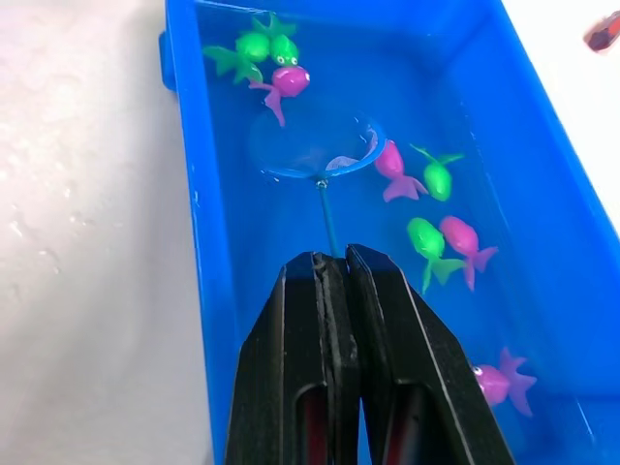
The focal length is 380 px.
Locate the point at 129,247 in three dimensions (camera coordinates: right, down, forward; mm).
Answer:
(-82, 8, 172)

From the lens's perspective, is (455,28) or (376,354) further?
(455,28)

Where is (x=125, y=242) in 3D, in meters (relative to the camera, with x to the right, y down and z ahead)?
(-0.084, 0.006, 0.173)

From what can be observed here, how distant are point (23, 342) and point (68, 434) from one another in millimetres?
39

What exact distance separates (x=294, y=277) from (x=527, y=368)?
182 mm

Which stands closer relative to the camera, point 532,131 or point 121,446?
point 121,446

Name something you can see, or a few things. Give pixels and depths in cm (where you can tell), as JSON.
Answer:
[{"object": "net", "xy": [316, 145]}, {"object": "pink fish", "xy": [287, 82], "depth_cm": 19.8}, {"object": "tub", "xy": [208, 242], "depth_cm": 12.6}]

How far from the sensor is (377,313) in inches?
2.51

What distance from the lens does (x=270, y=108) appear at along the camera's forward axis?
198 millimetres

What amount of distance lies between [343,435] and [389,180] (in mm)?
168

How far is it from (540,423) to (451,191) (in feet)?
0.424

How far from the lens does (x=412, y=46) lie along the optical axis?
0.255 meters

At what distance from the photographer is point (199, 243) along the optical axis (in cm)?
12.5

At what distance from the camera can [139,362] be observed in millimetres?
153

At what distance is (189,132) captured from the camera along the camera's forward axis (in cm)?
14.2

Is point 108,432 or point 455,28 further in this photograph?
point 455,28

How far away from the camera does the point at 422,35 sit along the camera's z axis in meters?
0.253

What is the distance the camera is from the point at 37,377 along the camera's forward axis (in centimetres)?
14.3
